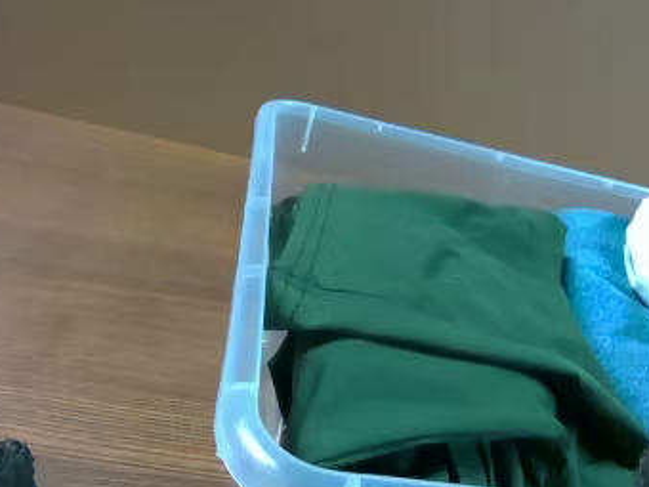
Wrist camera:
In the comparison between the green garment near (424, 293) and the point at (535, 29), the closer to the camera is the green garment near (424, 293).
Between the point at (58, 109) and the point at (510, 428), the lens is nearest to the point at (510, 428).
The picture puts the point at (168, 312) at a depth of 39 cm.
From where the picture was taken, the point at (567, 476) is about 20 cm away.
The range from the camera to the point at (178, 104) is 59 cm.
